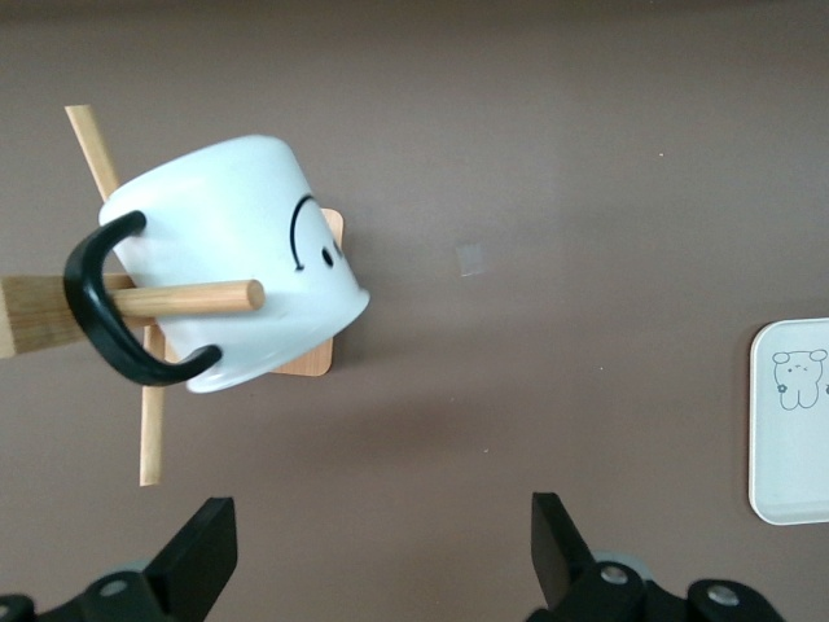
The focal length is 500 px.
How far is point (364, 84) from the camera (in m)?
0.469
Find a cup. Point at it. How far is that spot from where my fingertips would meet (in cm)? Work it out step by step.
Where the fingertips would meet: pixel (387, 506), depth ~ 16.4 cm
Cup: pixel (226, 213), depth ~ 20.2 cm
Forward = object depth - fingertip depth = 20.2 - 16.4 = 3.8 cm
Right of the fingertips ~ -6.7 cm
Down from the fingertips ~ -10.4 cm
Total distance = sqrt(forward**2 + right**2 + down**2) = sqrt(3.8**2 + (-6.7)**2 + (-10.4)**2) = 12.9 cm
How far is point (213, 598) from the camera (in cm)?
13.1
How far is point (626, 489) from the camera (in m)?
0.521
